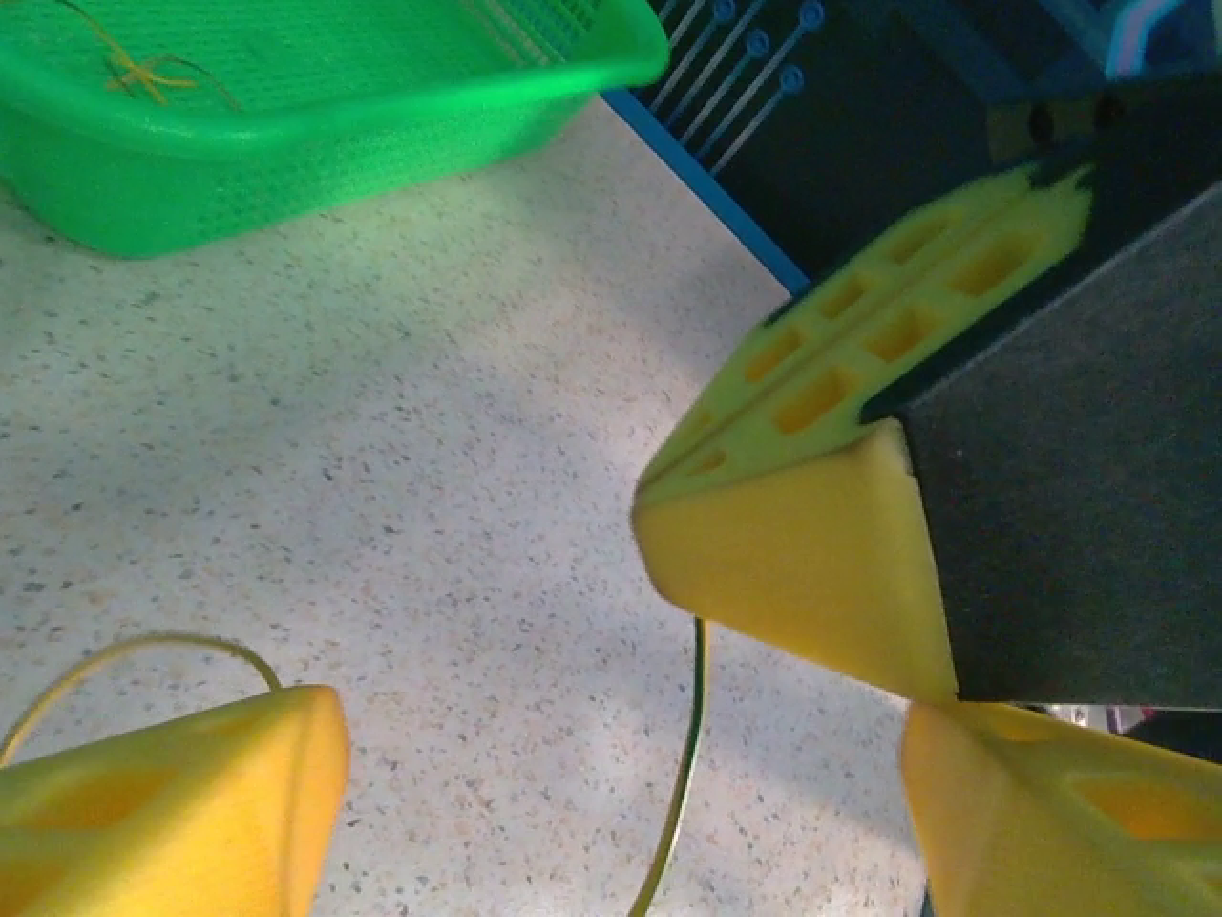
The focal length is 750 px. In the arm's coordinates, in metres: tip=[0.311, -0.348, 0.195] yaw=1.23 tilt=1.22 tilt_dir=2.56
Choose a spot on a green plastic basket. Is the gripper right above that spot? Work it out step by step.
Green plastic basket: pixel (325, 104)
Going straight down, the gripper lands at: (286, 900)
Error right in the picture ≈ -0.073 m, ignoring height (the point only appears right of the landing spot because of the viewpoint)
Error up in the picture ≈ 0.211 m
Picture right, in the arm's axes = (cos(yaw), sin(yaw)) = (cos(1.23), sin(1.23)) = (0.334, 0.942)
Picture up, in the arm's axes = (-sin(yaw), cos(yaw)) = (-0.942, 0.334)
Move = error right * picture right + error up * picture up = -0.073 * (0.334, 0.942) + 0.211 * (-0.942, 0.334) = (-0.223, 0.002) m
Goal = tip + move = (0.311, -0.348) + (-0.223, 0.002) = (0.088, -0.346) m
Length of the move = sqrt((-0.223)^2 + 0.002^2) = 0.223 m
Lined up (within 0.02 m)? 0.223 >= 0.02, so no
